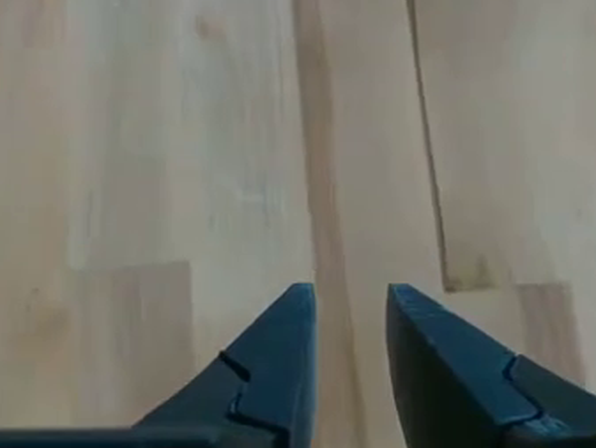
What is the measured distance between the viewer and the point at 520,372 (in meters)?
0.071

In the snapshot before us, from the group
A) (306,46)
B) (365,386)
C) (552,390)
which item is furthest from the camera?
(306,46)

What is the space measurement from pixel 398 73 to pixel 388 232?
5.9 cm

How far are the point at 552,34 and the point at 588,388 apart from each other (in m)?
0.126

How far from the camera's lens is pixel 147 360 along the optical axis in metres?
0.198

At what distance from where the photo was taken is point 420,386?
0.087 meters

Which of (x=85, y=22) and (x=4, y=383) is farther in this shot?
(x=85, y=22)

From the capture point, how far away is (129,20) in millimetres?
220

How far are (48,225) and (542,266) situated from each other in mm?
174

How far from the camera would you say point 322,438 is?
0.627ft

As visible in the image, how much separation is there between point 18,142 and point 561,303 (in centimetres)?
20.2

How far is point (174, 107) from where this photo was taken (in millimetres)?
213

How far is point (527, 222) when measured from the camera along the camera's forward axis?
199 mm

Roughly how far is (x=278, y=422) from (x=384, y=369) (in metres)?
0.140

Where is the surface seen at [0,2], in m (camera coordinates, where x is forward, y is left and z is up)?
(0.224, 0.115, 0.086)

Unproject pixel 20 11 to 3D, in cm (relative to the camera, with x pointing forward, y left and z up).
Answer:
(22.3, 10.7, 8.2)

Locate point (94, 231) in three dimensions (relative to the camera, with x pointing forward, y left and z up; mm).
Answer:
(207, 72, -2)

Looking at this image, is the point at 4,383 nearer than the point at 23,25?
Yes

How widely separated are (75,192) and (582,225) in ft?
0.591

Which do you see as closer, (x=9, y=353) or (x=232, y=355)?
(x=232, y=355)

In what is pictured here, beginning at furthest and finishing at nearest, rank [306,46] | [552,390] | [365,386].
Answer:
[306,46], [365,386], [552,390]

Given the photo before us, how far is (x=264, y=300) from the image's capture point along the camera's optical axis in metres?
0.200

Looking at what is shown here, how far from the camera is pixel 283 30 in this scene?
0.216 meters
